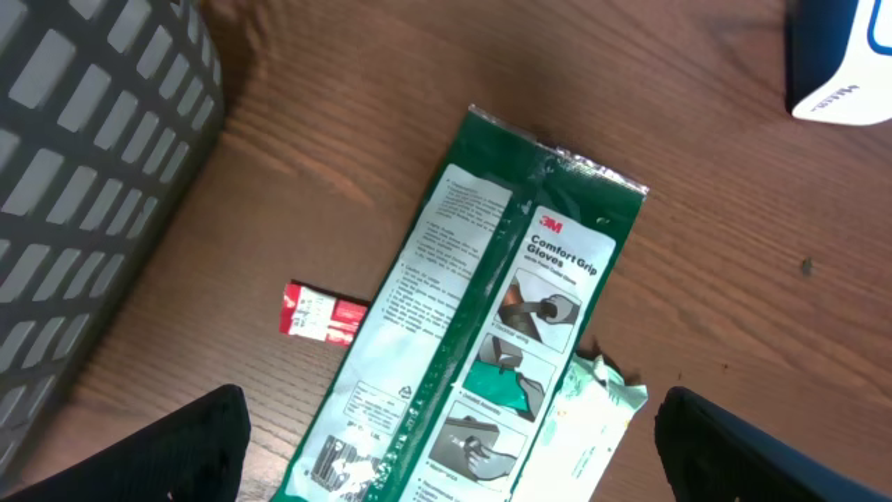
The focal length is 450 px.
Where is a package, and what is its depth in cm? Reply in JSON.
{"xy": [423, 432], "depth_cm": 28.2}
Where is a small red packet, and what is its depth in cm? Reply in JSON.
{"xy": [324, 315], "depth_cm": 30.9}
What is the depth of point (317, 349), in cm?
30.8
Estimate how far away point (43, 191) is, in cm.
18.4
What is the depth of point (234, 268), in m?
0.308
